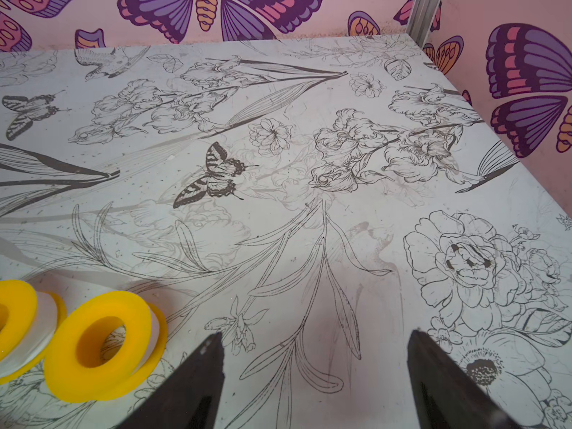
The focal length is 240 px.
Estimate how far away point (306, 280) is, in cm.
20.3
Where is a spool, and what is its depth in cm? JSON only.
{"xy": [82, 379], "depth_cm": 14.1}
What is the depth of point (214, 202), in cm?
24.1
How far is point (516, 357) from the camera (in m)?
0.179
